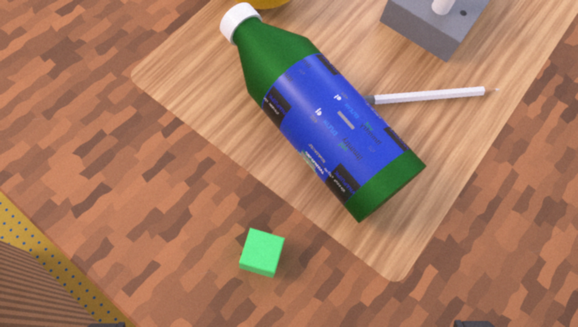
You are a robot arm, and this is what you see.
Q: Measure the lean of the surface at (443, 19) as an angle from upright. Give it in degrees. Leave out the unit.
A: 90
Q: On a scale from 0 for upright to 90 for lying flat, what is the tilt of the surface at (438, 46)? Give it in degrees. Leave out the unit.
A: 0
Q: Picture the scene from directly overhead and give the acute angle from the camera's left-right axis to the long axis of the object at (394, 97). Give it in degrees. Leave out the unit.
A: 8
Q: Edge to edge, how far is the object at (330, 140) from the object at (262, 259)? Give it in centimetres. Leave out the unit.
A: 4
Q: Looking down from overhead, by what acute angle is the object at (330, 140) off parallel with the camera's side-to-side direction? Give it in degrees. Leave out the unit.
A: 51
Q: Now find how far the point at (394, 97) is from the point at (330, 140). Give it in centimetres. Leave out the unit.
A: 10
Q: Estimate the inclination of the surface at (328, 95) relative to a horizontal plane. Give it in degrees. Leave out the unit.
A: 2
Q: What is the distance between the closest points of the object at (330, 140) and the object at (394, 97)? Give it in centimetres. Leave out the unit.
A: 2
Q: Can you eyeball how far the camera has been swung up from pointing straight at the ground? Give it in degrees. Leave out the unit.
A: 22
